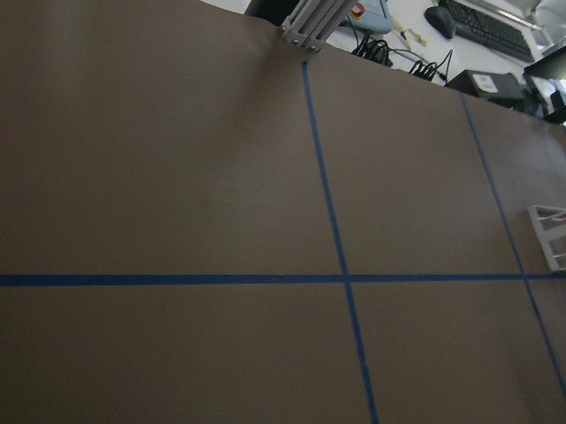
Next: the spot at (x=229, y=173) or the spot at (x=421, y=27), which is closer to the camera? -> The nearer one is the spot at (x=229, y=173).
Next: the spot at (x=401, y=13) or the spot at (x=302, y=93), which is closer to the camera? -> The nearer one is the spot at (x=302, y=93).
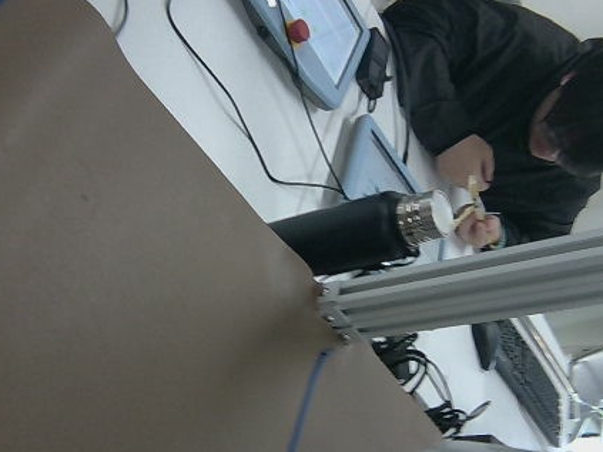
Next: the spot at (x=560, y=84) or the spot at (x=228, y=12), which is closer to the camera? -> The nearer one is the spot at (x=228, y=12).
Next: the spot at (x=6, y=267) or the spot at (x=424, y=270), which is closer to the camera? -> The nearer one is the spot at (x=6, y=267).
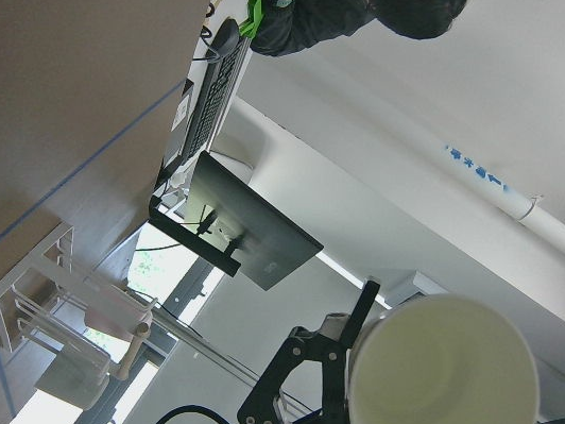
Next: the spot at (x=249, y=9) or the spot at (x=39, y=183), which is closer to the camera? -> The nearer one is the spot at (x=39, y=183).
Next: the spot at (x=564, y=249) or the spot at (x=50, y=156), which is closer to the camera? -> The nearer one is the spot at (x=50, y=156).
